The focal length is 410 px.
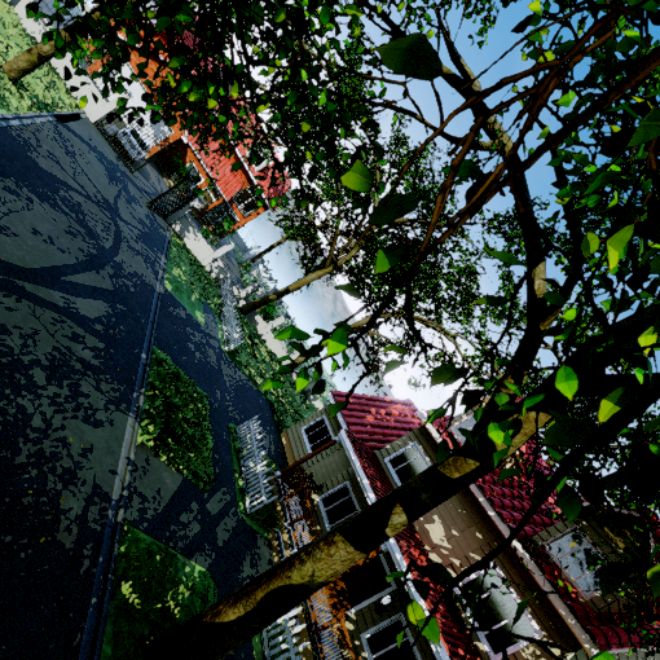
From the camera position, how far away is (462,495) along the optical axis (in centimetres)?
1328

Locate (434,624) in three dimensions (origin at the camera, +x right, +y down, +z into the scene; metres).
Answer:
(0.44, 1.26, 1.72)

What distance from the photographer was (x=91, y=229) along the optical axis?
13930 millimetres

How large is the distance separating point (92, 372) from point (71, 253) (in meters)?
4.39

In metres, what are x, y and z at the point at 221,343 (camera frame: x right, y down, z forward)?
(-5.47, 0.72, 20.65)

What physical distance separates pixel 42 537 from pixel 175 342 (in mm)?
9761

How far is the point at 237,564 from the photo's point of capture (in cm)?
990

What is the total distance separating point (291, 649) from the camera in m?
8.54

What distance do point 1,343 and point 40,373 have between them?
0.82 m

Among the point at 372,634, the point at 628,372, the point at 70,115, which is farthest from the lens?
the point at 628,372

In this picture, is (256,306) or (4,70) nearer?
(4,70)

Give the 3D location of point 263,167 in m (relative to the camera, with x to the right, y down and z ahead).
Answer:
(-6.38, -15.23, 39.97)

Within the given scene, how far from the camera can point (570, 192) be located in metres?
3.33

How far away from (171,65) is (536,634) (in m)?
13.2

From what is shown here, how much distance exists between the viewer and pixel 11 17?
727 inches

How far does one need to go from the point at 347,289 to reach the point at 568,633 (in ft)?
39.4

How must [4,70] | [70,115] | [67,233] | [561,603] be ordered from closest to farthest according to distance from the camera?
[561,603] → [67,233] → [4,70] → [70,115]

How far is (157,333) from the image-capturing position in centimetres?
1407

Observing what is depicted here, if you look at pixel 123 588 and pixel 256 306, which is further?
pixel 256 306

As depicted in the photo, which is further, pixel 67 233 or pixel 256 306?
pixel 256 306

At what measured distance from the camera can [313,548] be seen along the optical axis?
659 centimetres

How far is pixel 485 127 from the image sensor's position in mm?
8073

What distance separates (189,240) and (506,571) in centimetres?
2426
